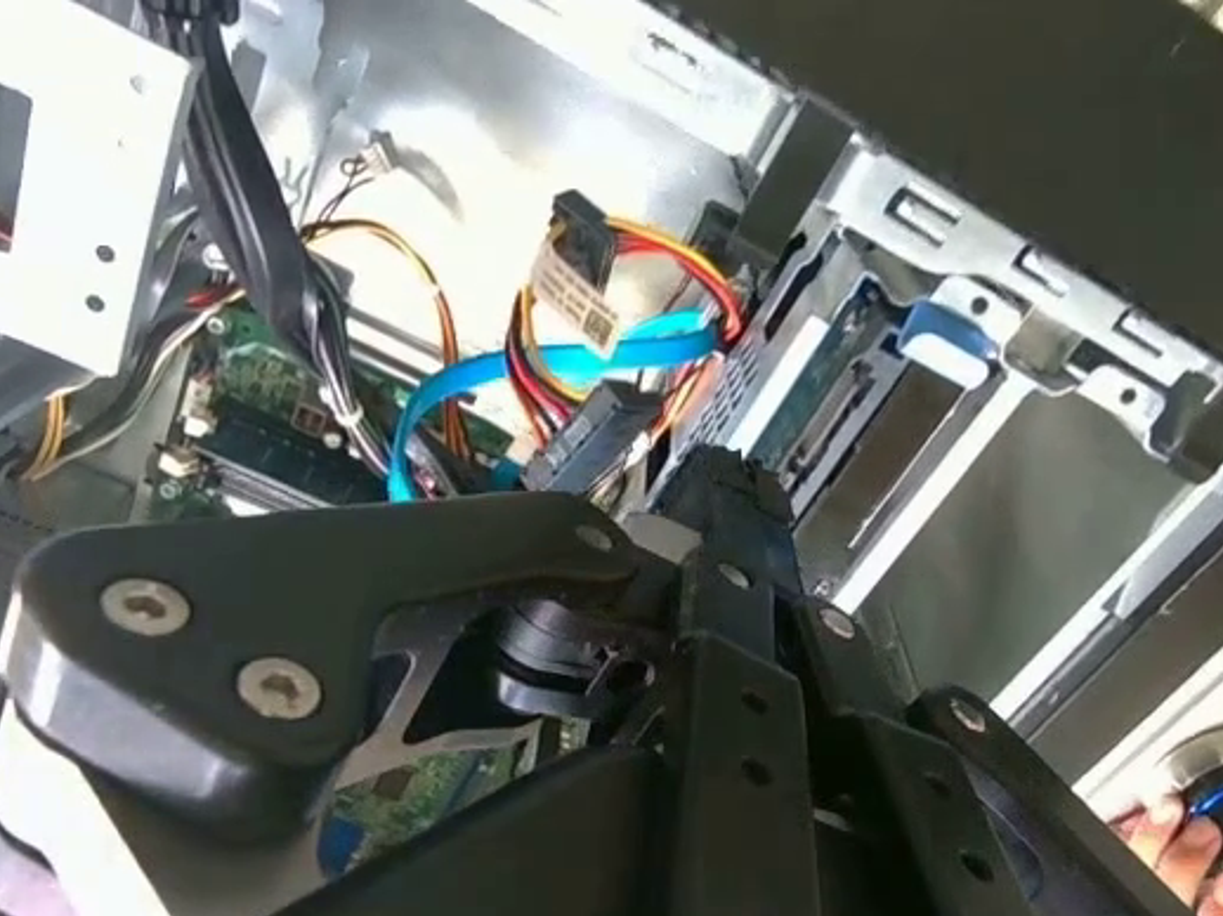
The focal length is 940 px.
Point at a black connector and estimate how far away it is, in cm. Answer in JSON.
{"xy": [584, 246], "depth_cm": 18.8}
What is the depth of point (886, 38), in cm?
13.5
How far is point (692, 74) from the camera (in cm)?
14.0
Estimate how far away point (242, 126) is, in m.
0.185
